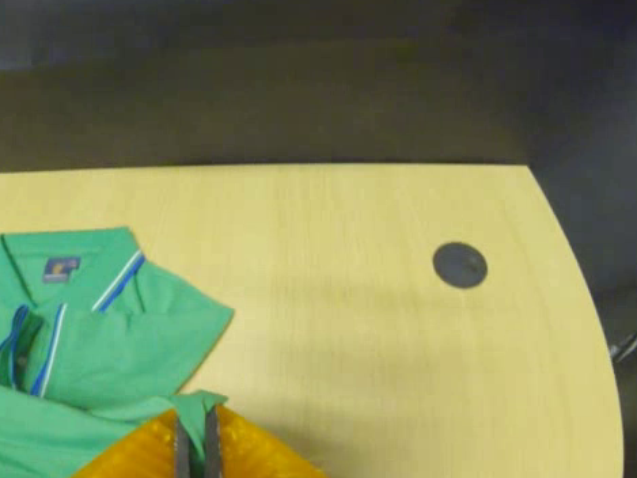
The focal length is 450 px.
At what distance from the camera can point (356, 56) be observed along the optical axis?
331 millimetres

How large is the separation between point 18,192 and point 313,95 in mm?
360

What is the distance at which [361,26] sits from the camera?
30.3 centimetres

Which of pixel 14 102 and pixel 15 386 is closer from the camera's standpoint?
pixel 15 386

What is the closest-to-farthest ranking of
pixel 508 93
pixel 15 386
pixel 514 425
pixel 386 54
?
pixel 15 386 → pixel 514 425 → pixel 386 54 → pixel 508 93

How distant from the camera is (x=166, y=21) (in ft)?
0.922

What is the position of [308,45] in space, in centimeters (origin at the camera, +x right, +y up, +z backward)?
(0.0, 17.2, -31.7)

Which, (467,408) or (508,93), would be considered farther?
(508,93)

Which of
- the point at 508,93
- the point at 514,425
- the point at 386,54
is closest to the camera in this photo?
the point at 514,425

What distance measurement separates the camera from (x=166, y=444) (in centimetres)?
10.8

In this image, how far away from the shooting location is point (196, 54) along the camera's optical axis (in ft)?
1.036

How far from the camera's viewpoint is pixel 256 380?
0.311 metres

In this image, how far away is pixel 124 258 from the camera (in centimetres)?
36.7

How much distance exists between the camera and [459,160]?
18.95 inches

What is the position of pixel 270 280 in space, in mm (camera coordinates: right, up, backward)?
(-40, -41, -375)

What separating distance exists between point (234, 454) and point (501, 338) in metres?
0.303

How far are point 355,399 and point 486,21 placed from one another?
1.134ft

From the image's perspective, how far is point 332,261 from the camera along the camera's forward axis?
39.3 centimetres

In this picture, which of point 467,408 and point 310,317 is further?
point 310,317

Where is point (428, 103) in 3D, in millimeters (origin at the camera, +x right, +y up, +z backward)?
(111, 141, -391)

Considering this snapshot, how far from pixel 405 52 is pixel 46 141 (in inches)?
14.89

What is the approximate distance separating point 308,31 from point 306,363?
28.8 cm

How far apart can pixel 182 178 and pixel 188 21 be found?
21.1cm
